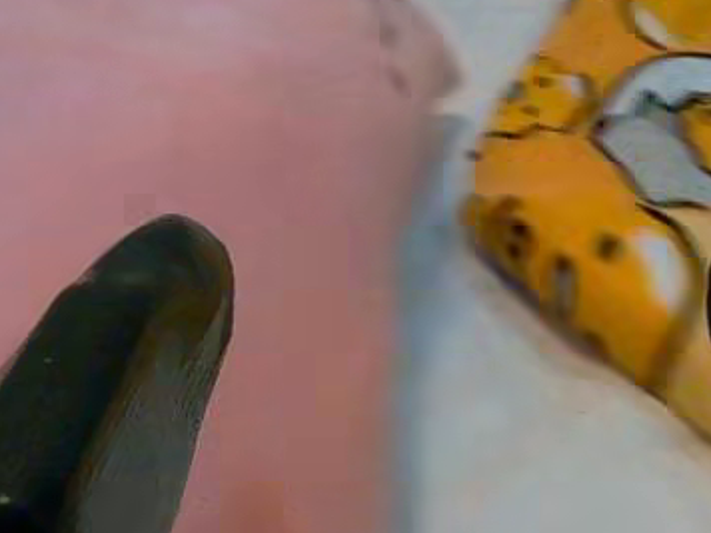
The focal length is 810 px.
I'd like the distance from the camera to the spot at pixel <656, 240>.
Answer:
Roughly 11.9 inches from the viewpoint.
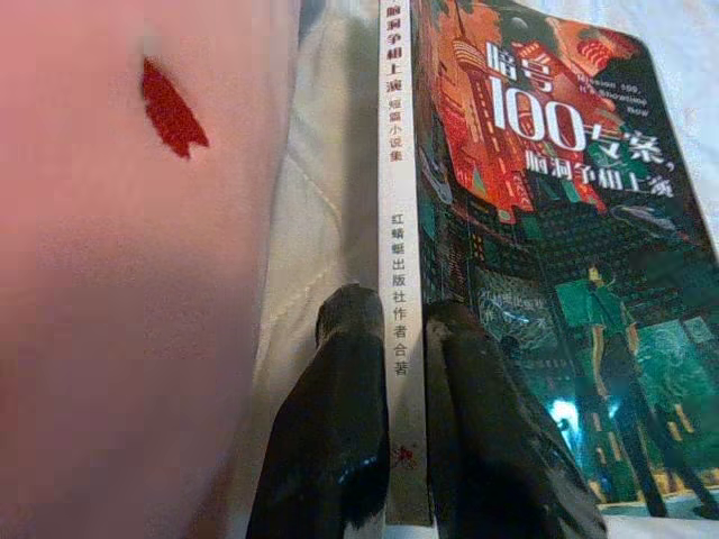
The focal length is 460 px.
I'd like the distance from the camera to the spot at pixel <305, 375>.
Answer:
Roughly 2.9 inches from the viewpoint.
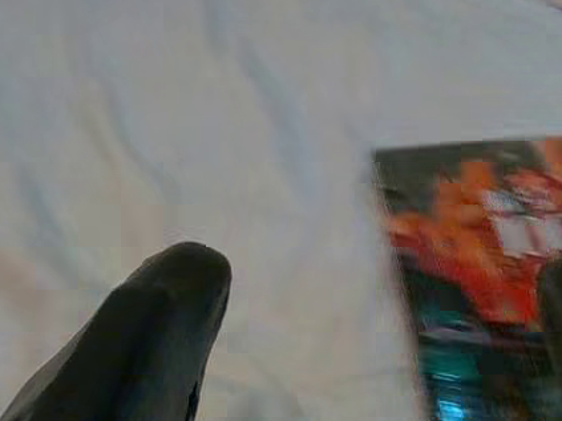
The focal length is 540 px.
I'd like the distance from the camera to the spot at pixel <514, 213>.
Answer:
Roughly 10.4 inches from the viewpoint.
